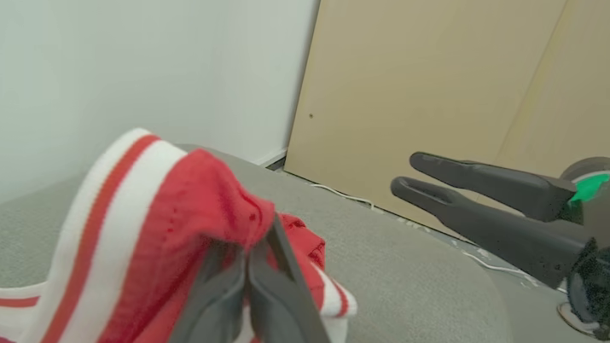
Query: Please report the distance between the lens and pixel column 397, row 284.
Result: 42.9 centimeters.
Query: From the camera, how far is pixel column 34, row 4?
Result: 47.8 centimeters.
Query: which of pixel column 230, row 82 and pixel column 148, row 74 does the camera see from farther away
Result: Pixel column 230, row 82.
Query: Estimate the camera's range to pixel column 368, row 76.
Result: 118.6 centimeters.
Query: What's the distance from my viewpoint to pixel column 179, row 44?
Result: 76.0 centimeters.
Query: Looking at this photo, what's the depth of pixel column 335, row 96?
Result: 124.6 centimeters.
